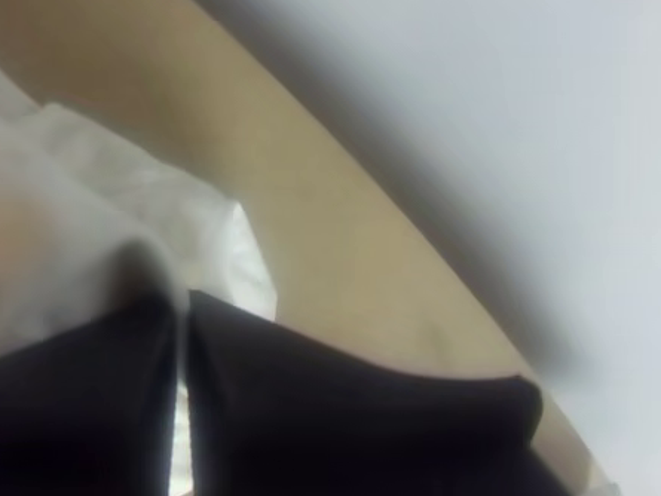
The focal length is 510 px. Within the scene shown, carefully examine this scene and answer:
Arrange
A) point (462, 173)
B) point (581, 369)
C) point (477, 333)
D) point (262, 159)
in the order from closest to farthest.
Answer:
point (262, 159) → point (477, 333) → point (462, 173) → point (581, 369)

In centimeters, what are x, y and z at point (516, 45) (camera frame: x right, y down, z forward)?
(12.4, -11.9, 29.2)

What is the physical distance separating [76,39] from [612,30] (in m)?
0.300

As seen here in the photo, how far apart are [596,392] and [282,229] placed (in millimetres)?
405

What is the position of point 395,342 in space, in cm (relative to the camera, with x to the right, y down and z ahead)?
(3.5, 4.9, 26.2)

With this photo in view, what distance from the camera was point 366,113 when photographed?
0.405 meters

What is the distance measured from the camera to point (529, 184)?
361mm

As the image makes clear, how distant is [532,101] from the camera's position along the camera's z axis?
12.35 inches

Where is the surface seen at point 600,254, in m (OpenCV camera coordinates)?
(0.214, 0.013, 0.360)

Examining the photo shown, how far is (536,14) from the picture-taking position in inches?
10.56

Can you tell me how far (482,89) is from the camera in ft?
1.083

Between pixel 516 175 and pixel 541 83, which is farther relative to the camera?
pixel 516 175

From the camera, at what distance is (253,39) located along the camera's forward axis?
412 millimetres

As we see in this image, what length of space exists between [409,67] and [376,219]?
140 mm

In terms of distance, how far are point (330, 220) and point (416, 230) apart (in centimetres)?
5.6

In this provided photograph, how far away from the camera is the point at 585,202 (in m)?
0.340

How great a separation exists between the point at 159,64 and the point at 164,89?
0.015m

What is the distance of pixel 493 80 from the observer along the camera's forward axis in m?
0.320

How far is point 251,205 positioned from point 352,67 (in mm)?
189

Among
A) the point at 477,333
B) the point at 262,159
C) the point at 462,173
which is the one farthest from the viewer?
the point at 462,173

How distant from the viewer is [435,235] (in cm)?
45.7

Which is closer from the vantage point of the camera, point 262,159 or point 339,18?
point 262,159

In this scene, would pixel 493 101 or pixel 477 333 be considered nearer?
pixel 477 333
